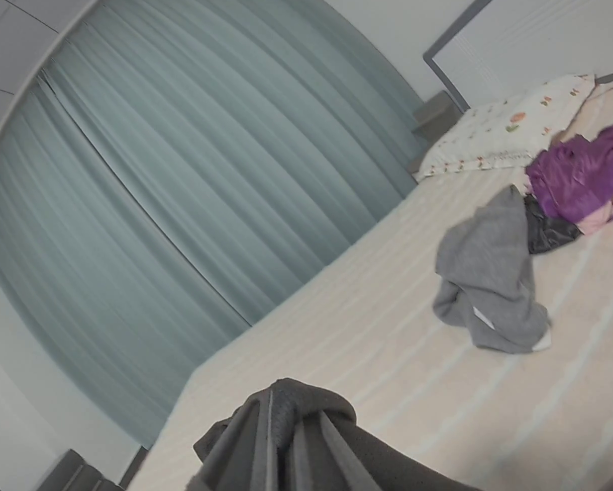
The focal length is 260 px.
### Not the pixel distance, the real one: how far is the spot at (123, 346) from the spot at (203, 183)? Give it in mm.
1293

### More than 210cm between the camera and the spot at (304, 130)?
No.

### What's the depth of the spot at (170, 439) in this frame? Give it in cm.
68.3

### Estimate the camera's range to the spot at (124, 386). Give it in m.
1.537

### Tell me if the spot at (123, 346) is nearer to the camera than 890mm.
No.

